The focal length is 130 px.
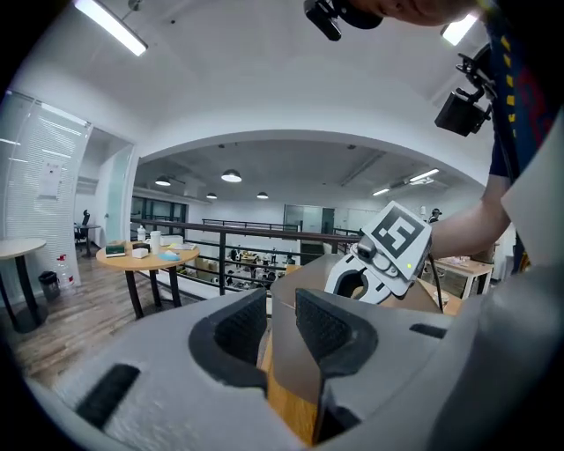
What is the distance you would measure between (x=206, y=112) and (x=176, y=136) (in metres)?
0.60

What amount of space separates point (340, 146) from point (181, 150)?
4.05 m

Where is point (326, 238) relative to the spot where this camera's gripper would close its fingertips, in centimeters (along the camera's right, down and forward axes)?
(46.2, 8.8, 121.7)

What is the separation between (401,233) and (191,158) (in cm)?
589.5

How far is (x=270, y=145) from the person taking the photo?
12.393ft

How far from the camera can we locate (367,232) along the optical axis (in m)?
0.18

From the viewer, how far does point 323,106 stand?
126.1 cm

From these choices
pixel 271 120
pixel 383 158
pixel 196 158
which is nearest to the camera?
pixel 271 120

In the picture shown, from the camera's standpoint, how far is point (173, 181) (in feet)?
13.02

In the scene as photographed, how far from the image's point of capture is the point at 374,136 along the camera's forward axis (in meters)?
1.20

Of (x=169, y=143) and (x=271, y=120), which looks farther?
(x=169, y=143)

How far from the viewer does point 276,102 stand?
1328 millimetres

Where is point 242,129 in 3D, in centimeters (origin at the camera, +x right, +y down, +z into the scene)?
(-45.8, -114.4, 137.2)

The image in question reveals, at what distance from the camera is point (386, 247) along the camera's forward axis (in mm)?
148

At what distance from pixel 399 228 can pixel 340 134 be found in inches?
63.59

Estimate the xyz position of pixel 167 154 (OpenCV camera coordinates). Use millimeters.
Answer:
(-1938, -1206, 1714)

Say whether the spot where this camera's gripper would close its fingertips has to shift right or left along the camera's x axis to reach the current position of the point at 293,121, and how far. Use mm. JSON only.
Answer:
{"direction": "right", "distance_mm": 132}

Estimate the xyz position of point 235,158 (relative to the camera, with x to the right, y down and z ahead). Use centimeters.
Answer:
(-166.2, -245.9, 446.9)

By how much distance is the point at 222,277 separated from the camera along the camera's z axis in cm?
148.0

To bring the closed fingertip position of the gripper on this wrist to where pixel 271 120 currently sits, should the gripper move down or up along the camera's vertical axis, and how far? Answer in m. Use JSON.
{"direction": "up", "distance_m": 1.288}

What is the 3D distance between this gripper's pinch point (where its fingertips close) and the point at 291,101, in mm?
1994

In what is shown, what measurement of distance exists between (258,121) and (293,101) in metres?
0.53

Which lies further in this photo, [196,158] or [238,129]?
[196,158]

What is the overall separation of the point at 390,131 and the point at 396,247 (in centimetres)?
200.0

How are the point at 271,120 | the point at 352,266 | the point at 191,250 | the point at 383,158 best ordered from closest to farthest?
the point at 352,266, the point at 191,250, the point at 271,120, the point at 383,158

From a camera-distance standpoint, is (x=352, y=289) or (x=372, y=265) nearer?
(x=372, y=265)

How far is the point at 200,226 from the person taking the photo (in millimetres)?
1508
